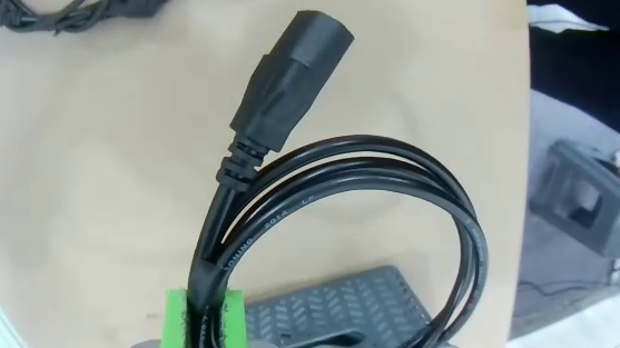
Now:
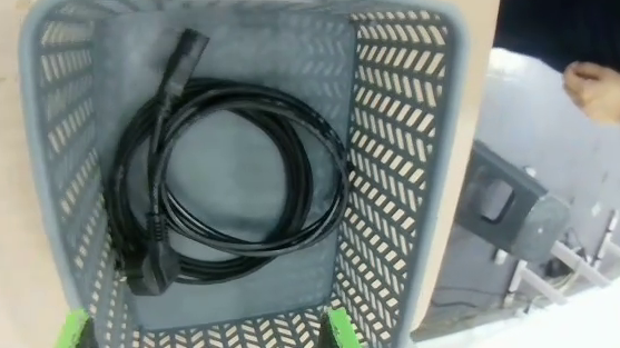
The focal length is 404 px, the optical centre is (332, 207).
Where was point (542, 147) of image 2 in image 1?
out of view
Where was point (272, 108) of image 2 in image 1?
hidden
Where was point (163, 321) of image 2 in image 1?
out of view
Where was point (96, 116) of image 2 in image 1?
out of view
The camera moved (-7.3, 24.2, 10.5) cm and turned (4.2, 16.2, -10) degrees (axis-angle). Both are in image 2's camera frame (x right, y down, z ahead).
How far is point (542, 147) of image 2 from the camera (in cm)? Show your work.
Same point in image 1: out of view, so can't triangulate
Depth: about 163.1 cm
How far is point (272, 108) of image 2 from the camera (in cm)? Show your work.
Same point in image 1: hidden, so can't triangulate
Depth: about 28.5 cm
